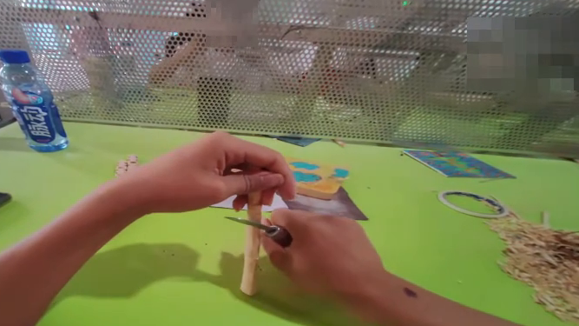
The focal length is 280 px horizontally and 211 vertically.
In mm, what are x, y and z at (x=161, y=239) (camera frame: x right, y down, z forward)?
(-148, 118, 289)

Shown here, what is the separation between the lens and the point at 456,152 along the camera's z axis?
0.879m

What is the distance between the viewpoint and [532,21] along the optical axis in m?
2.474

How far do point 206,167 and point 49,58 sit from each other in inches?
27.17

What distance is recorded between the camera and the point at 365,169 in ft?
2.109

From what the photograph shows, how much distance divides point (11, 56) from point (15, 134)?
0.258 m

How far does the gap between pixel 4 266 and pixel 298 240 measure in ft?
0.660

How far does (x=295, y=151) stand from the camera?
2.209ft

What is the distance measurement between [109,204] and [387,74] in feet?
3.055

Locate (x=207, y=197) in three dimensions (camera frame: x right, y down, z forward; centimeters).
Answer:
(-5.2, 2.8, 16.9)

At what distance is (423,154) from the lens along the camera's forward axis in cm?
81.7

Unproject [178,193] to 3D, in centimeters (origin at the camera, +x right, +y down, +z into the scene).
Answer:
(-6.9, 2.5, 16.3)

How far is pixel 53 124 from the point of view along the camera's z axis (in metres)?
0.437

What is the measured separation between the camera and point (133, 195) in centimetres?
15.3

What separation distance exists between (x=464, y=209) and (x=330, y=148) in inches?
12.27

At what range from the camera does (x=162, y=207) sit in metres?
0.162

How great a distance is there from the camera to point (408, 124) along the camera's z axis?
90.7 centimetres
